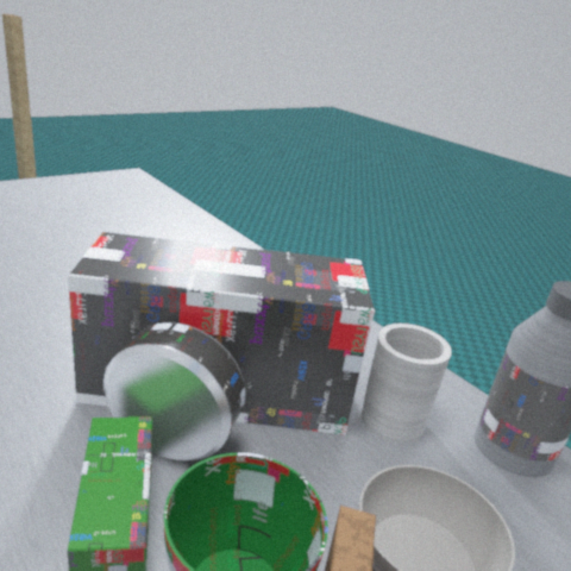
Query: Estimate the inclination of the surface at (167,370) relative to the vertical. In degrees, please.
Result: 0 deg
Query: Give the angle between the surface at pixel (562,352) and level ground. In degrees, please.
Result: 61 deg
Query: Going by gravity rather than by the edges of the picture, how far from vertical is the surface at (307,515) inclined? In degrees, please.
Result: 6 deg
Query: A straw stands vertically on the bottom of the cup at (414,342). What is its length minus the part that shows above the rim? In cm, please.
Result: 6 cm
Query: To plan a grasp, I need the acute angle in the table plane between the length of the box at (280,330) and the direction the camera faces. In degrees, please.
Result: 87 deg
